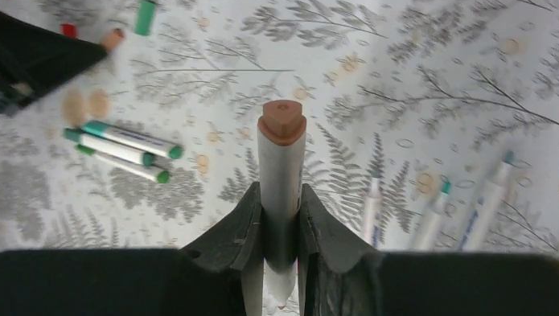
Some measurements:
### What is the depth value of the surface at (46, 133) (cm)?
40.2 cm.

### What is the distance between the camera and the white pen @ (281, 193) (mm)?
108 mm.

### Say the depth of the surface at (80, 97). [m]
0.369 m.

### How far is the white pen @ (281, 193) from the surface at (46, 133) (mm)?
401 mm.

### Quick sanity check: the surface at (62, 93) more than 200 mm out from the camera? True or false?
True.

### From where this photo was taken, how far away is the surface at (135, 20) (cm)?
32.3 cm.

